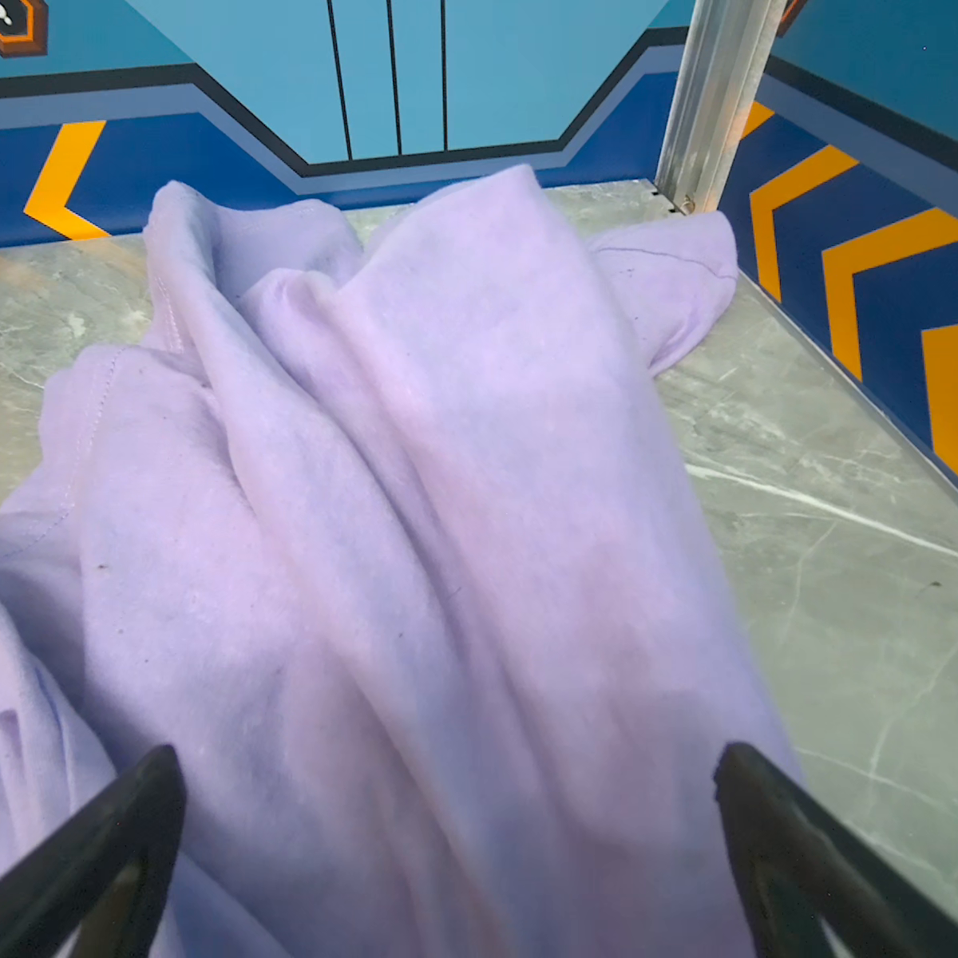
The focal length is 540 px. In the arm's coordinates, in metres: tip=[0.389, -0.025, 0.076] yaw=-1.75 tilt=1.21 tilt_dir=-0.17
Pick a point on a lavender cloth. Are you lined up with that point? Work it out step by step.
Lavender cloth: pixel (347, 556)
Where the gripper would land if it went straight down: (447, 822)
Error right in the picture ~ -0.026 m
Error up in the picture ~ 0.056 m
Picture right, in the arm's axes = (cos(yaw), sin(yaw)) = (cos(-1.75), sin(-1.75)) = (-0.178, -0.984)
Picture up, in the arm's axes = (-sin(yaw), cos(yaw)) = (0.984, -0.178)
Move = error right * picture right + error up * picture up = -0.026 * (-0.178, -0.984) + 0.056 * (0.984, -0.178) = (0.060, 0.016) m
New position = tip + move = (0.389, -0.025) + (0.060, 0.016) = (0.449, -0.009) m
Length of the move = sqrt(0.060**2 + 0.016**2) = 0.062 m
Lined up (within 0.02 m)? 0.062 >= 0.02, so no
